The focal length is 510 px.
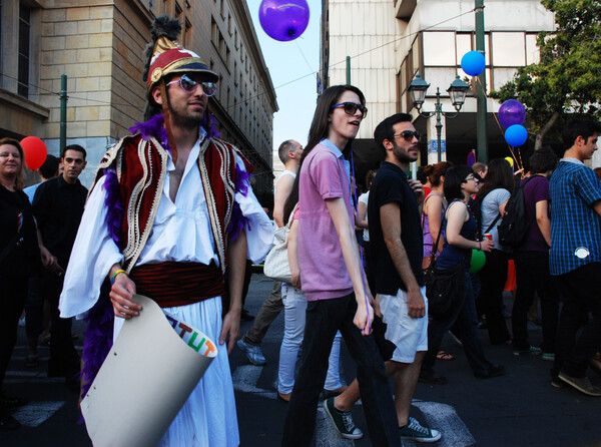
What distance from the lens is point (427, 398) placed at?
3988 millimetres

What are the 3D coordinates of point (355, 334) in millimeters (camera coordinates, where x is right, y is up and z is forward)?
(275, -557, 2549)

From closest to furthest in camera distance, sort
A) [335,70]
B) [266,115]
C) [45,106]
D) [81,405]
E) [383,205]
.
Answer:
1. [81,405]
2. [383,205]
3. [45,106]
4. [335,70]
5. [266,115]

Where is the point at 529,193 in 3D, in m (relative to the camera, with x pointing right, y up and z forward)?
(2.31, 0.30, 5.12)

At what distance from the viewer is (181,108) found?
199 cm

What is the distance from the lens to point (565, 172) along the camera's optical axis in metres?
4.08

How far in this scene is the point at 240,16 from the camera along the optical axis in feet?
147

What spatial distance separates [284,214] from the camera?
384 centimetres

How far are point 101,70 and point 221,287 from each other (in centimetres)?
1722

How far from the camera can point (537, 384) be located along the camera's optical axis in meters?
4.30

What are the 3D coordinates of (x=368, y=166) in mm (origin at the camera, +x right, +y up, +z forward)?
(4152, 3475, 31094)

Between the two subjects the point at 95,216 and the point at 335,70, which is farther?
the point at 335,70

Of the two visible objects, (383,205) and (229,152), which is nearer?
(229,152)

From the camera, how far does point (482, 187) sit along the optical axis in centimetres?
598

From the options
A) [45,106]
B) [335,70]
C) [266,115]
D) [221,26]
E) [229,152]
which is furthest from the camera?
[266,115]

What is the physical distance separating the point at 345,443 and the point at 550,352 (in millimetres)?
2888

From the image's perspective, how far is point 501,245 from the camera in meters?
5.39

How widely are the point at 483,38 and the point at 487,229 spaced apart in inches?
226

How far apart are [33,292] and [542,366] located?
522cm

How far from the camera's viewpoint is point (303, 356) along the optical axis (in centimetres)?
260

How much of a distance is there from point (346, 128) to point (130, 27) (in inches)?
729

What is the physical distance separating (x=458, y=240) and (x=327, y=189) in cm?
228
